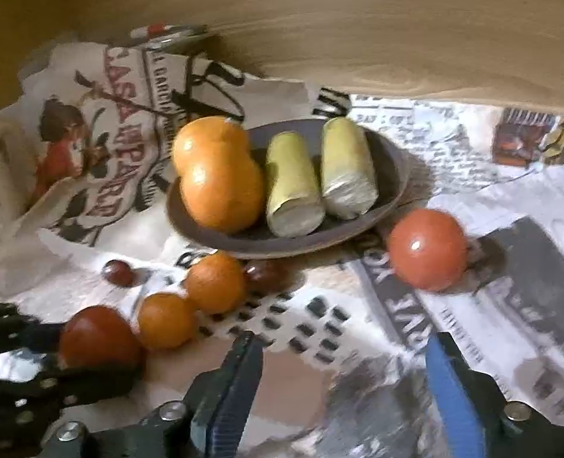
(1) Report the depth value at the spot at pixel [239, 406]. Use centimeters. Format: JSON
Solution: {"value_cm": 8.6}
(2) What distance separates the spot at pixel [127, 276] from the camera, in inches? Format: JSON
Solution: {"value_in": 9.8}
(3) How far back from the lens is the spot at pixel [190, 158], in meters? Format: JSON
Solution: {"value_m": 0.241}
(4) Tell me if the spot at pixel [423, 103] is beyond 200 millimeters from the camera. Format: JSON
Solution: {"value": true}
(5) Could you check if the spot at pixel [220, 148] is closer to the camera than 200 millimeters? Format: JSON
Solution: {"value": false}
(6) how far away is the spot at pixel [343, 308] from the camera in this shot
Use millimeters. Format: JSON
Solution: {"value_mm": 201}
